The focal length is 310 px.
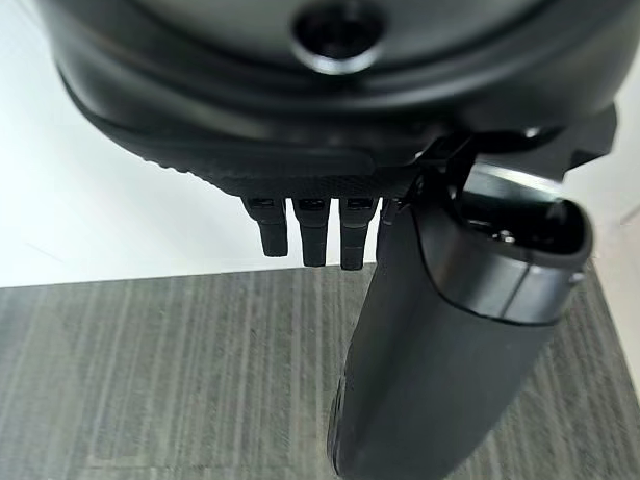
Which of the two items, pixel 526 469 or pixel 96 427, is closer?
pixel 526 469

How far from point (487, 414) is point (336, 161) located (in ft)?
0.191

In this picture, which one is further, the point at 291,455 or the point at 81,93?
the point at 291,455

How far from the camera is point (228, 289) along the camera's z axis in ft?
2.343

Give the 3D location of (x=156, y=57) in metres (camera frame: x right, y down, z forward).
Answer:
(-0.024, -0.027, 0.049)

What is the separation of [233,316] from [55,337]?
0.416 metres

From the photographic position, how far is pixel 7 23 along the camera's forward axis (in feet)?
0.958

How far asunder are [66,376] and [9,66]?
63.0 cm

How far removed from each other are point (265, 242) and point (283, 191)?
6.6 centimetres

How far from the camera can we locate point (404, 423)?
0.208 feet

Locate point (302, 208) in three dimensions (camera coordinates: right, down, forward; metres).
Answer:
(-0.007, -0.013, 0.134)

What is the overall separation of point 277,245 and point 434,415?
116mm

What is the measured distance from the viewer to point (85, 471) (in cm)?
59.6

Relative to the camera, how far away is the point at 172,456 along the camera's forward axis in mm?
585

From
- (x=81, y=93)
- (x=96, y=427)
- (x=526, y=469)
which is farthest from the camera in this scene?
(x=96, y=427)

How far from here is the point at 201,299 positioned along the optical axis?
0.714 meters

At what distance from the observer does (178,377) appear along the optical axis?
0.647m

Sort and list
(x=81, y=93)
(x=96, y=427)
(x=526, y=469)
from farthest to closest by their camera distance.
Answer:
(x=96, y=427) > (x=526, y=469) > (x=81, y=93)

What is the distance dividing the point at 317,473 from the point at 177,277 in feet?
1.660

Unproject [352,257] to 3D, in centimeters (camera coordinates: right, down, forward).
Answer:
(1.9, 1.0, 18.3)

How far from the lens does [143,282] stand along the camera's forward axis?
2.479 feet

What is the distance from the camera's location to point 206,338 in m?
0.673

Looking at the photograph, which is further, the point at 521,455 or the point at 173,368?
the point at 173,368
